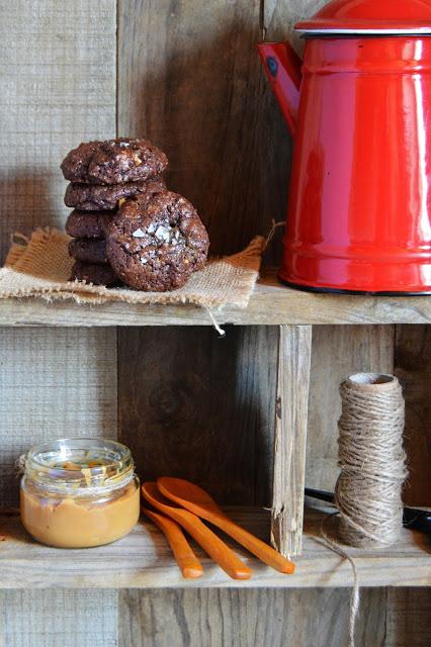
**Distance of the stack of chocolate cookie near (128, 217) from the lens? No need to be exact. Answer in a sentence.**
The stack of chocolate cookie near (128, 217) appears at a camera distance of 90 cm.

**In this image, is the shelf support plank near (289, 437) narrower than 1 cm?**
no

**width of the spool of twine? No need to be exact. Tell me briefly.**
The width of the spool of twine is 4 cm.

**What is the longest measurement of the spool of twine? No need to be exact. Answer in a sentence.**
A ruler laid along the spool of twine would read about 12 cm.

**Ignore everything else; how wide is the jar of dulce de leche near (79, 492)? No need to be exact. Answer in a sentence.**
From the image, the width of the jar of dulce de leche near (79, 492) is estimated at 8 cm.

